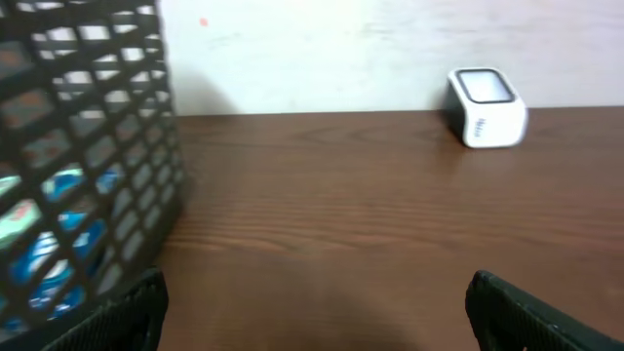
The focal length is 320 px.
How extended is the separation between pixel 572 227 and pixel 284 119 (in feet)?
1.462

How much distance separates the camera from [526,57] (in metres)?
0.537

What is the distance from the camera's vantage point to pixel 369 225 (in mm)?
349

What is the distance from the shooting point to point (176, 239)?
1.105 ft

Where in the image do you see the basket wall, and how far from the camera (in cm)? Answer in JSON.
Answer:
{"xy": [83, 157], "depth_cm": 19.3}

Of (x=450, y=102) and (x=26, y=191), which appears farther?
(x=450, y=102)

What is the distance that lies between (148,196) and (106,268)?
74mm

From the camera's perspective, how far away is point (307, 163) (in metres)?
0.459

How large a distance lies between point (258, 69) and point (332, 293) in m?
0.429

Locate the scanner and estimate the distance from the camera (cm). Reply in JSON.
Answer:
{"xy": [487, 108], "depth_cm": 44.0}

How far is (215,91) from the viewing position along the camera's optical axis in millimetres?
592

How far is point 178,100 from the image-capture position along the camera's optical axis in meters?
0.604

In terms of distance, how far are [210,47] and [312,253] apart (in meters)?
0.422

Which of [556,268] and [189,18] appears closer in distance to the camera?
[556,268]

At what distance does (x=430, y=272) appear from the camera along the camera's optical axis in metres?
0.296

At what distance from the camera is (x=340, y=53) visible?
0.546 meters

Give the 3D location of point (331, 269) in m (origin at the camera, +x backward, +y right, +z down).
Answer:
(-0.301, 0.015, 0.089)

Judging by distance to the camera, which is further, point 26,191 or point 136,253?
point 136,253

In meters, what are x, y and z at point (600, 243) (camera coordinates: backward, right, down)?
(-0.318, 0.289, 0.068)
